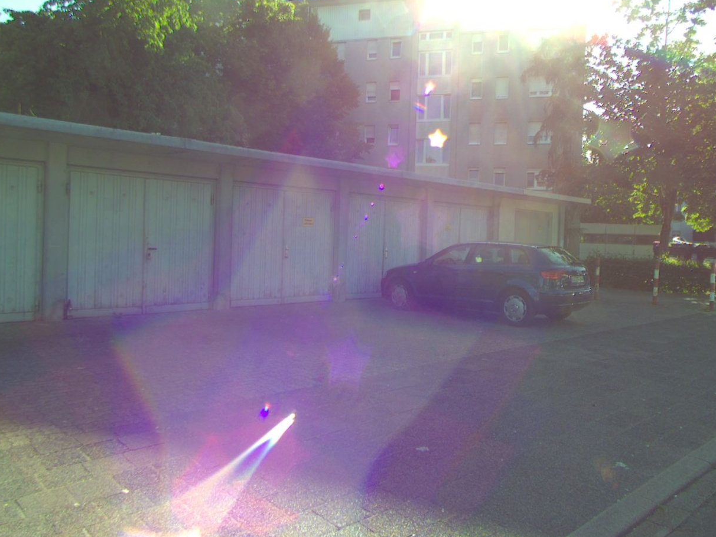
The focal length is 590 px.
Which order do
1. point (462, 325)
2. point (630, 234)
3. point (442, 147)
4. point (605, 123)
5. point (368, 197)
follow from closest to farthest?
1. point (462, 325)
2. point (368, 197)
3. point (605, 123)
4. point (630, 234)
5. point (442, 147)

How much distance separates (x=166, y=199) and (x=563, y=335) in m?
6.72

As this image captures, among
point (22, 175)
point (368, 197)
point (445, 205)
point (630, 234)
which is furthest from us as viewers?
point (630, 234)

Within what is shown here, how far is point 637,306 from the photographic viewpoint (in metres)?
13.3

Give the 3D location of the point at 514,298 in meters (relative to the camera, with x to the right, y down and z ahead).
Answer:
(2.68, 0.50, 10.14)

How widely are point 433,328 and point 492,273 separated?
5.83 feet

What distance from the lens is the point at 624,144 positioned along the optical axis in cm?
2204

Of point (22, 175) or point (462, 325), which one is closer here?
point (22, 175)

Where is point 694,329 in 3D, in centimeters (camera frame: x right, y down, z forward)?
(569, 99, 1010)

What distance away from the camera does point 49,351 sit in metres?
6.87

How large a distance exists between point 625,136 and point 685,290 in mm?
5529

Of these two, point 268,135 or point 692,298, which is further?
point 268,135

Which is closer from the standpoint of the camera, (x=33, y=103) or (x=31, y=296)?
(x=31, y=296)

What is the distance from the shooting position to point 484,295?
34.7 ft

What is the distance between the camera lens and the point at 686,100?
18356mm

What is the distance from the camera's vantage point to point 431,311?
11603mm

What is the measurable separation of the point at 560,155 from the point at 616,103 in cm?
1224

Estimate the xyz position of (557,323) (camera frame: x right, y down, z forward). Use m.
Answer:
(3.45, 0.91, 10.25)

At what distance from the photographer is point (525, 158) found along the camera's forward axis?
3479 cm

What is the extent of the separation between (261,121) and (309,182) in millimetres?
16818

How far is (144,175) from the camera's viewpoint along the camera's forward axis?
375 inches

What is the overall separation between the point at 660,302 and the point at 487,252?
5.91m

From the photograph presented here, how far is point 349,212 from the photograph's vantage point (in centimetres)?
1255
